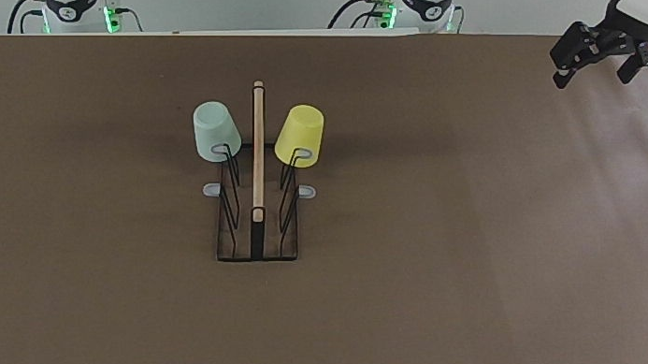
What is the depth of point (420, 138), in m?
1.10
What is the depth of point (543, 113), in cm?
113.6
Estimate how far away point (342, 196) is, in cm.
101.6
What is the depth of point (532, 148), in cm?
108.2
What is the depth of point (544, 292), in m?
0.92
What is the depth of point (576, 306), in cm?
90.7
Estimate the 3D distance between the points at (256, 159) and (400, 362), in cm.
37.2
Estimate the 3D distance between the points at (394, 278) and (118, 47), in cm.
72.7
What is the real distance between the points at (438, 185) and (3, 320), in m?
0.76
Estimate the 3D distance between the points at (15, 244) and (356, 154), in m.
0.62
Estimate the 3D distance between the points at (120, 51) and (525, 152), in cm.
83.2
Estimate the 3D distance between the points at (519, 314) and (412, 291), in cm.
16.4
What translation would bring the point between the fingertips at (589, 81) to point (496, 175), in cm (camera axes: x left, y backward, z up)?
1.1, -27.2, -14.0
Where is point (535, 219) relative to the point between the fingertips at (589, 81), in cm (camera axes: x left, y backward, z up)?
-3.6, -22.2, -21.3
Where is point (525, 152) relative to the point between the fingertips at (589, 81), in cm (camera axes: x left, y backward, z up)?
-5.9, -30.4, -9.9
